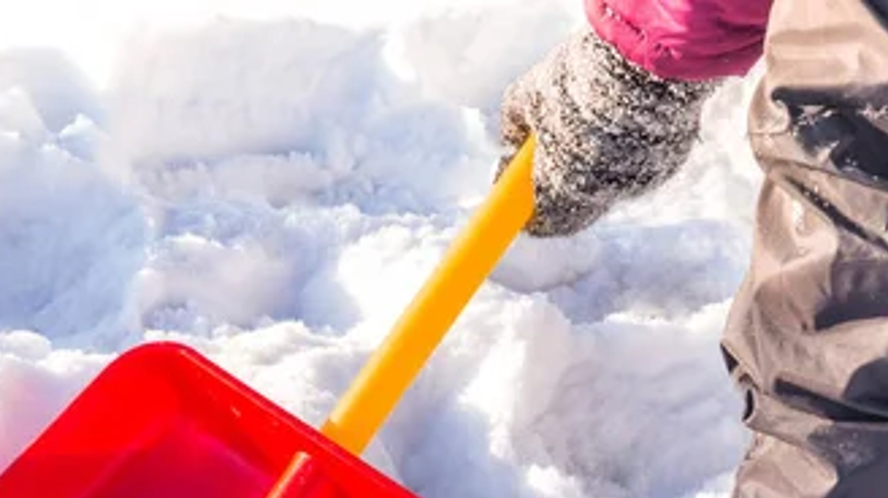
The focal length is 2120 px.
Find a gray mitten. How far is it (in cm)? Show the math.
Position in the image: (599, 131)
Edge pixels: (504, 163), (716, 82)
Apparent size = sqrt((716 - 504)^2 + (163 - 82)^2) = 227 px
Actual size ≈ 10.3 cm
Depth = focal length * actual size / apparent size = 2120 * 10.3 / 227 = 96.2 cm
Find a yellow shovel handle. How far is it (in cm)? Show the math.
Position in the image: (437, 307)
Edge pixels: (339, 445), (534, 136)
Apparent size = sqrt((534 - 339)^2 + (445 - 136)^2) = 365 px
Actual size ≈ 16.6 cm
Depth = focal length * actual size / apparent size = 2120 * 16.6 / 365 = 96.4 cm
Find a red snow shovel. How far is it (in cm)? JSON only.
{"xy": [255, 485], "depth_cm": 93.0}
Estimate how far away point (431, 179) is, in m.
1.250
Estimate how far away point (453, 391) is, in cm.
103.2
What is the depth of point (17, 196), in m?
1.139
